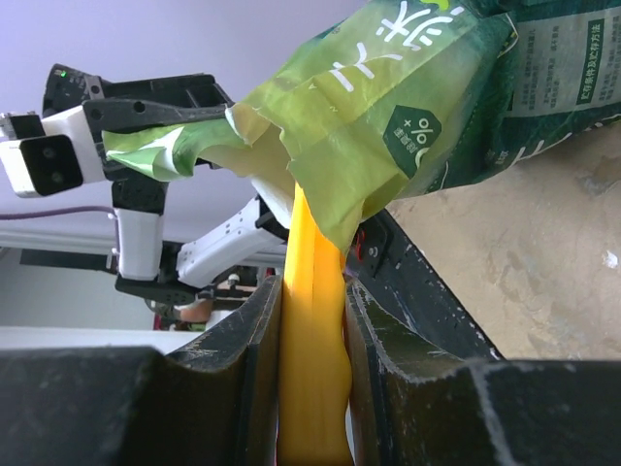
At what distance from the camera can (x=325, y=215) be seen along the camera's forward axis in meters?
0.128

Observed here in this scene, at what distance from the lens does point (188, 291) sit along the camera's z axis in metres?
0.624

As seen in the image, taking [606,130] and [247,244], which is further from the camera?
[247,244]

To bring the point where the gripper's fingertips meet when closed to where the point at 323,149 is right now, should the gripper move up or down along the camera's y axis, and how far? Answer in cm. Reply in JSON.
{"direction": "up", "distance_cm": 4.7}

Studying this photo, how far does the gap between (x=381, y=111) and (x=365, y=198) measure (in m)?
0.031

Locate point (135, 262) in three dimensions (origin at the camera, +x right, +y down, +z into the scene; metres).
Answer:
(-0.266, 0.034, 0.553)

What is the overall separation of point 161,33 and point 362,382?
2.395ft

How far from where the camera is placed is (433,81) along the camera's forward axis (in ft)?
0.452

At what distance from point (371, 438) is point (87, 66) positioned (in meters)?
0.773

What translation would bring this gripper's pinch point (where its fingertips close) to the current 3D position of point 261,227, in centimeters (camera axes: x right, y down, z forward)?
(-7.5, -3.3, 36.6)

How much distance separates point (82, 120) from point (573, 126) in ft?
1.087

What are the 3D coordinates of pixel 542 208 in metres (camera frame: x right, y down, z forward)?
(0.161, -0.022, 0.271)

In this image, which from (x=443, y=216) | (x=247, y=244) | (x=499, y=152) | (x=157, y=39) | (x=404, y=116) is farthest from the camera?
(x=157, y=39)

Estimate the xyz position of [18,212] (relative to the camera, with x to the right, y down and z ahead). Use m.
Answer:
(-0.603, -0.054, 0.759)

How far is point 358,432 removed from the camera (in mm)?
90

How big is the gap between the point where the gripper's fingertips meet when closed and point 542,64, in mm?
155

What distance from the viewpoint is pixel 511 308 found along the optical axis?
0.291 m

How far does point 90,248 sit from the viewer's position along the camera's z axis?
2.659ft

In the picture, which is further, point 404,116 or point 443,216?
point 443,216

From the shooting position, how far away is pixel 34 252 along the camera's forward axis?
35.01 inches

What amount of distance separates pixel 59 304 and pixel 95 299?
249mm

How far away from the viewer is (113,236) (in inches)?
32.34

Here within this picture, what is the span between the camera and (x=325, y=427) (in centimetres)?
9.3

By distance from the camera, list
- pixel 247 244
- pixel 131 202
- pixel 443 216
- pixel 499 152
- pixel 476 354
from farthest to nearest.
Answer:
pixel 247 244, pixel 131 202, pixel 443 216, pixel 476 354, pixel 499 152

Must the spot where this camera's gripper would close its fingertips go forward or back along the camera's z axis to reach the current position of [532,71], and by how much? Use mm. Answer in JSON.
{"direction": "forward", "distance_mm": 37}

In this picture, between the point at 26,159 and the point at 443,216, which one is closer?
the point at 26,159

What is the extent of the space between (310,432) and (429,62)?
128 mm
